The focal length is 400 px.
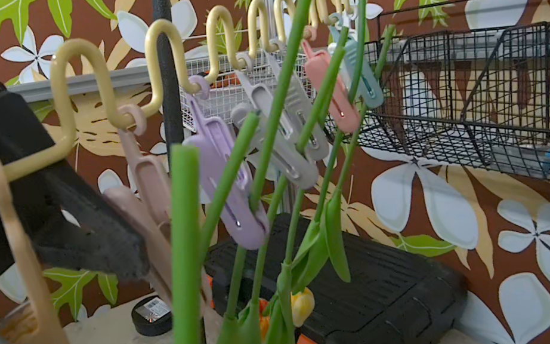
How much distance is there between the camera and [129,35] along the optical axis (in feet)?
2.304

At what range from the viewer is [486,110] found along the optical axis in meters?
0.603

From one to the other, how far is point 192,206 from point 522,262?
2.155 feet

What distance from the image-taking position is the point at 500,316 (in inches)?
26.52

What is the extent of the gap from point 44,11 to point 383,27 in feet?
1.848

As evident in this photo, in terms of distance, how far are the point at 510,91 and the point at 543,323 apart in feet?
0.940

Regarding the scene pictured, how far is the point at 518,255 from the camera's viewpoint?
631mm

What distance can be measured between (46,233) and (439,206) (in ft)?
2.133

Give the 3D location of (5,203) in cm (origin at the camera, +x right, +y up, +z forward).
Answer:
(-7.7, -0.9, 10.2)

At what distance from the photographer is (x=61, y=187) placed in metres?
0.119

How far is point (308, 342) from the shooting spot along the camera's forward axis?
55.6cm

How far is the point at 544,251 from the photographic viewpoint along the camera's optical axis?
1.980 ft

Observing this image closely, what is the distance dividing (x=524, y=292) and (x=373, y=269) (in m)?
0.183

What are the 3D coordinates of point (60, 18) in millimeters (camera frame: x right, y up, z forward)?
(-371, 248, 620)

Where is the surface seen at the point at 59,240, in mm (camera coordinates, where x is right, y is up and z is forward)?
(-82, -25, 141)

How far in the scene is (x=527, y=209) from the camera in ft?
1.983

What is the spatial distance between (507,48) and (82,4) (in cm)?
62.6

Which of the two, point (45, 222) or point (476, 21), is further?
point (476, 21)

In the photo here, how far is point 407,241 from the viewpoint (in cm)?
77.0
